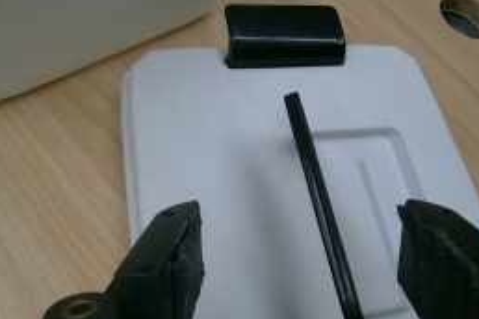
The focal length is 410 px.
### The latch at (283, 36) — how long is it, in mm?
66 mm

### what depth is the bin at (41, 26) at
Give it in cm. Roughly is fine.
19 cm

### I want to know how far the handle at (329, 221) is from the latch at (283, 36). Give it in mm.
109 mm

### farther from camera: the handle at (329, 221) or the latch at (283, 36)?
The latch

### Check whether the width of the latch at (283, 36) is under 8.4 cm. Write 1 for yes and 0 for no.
1

